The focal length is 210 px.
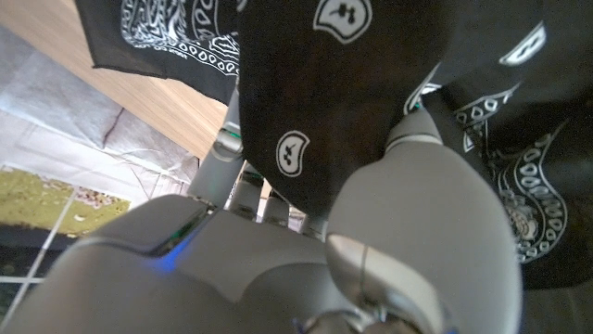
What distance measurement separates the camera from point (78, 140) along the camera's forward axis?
1.283ft

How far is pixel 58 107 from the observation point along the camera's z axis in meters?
0.373

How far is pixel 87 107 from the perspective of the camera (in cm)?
40.2

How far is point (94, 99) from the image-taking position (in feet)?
1.347

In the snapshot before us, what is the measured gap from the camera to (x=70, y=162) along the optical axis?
0.383 meters

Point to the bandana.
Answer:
(352, 83)

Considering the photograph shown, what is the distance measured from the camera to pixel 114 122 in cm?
43.7

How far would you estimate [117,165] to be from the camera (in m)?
0.437

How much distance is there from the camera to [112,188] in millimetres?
429
